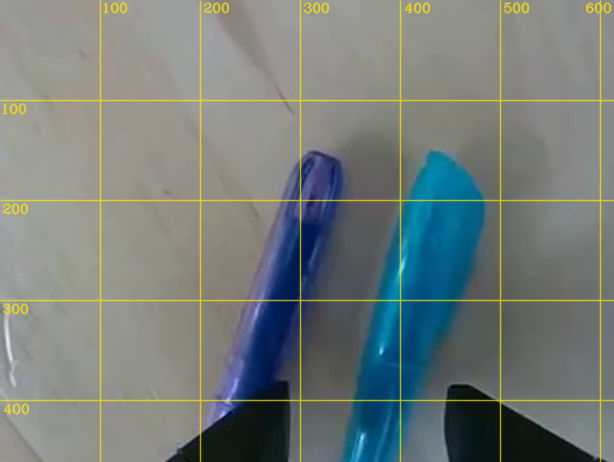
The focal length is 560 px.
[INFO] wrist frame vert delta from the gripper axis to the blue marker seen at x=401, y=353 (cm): 1.0 up
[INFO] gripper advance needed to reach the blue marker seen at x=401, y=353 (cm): 0.7
